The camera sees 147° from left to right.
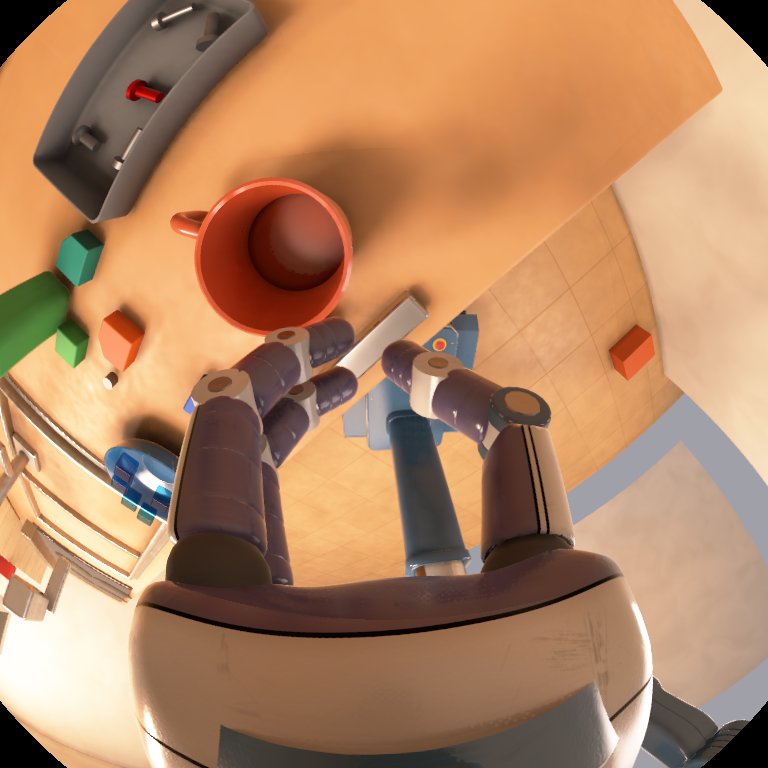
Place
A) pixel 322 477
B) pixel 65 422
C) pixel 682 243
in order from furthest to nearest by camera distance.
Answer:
pixel 322 477, pixel 682 243, pixel 65 422

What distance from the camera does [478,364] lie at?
1381 mm

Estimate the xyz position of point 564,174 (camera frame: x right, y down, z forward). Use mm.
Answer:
(156, -181, 182)

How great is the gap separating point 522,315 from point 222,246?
133.7 centimetres

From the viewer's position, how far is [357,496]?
188.0 cm

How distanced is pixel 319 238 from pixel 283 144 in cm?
8.3

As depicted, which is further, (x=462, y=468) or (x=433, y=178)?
(x=462, y=468)

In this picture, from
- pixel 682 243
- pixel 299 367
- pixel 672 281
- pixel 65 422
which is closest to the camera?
pixel 299 367

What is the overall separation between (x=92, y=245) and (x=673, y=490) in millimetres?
3936

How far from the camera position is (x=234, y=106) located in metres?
0.14

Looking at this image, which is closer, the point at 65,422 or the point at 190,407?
the point at 190,407

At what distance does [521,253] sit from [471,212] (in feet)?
0.19

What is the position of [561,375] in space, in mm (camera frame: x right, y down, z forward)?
(981, -47, 1461)

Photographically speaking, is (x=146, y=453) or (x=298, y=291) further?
(x=146, y=453)

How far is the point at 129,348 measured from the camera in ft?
0.70

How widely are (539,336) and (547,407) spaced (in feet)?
4.73

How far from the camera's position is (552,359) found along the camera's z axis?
55.01 inches

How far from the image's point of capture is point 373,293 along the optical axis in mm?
238

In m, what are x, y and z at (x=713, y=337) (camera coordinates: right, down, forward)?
(1.605, -0.227, 0.808)

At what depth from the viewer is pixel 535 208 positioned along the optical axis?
201 millimetres

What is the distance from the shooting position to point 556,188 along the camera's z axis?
190mm

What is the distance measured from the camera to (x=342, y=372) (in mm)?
125

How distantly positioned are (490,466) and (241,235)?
0.21 metres
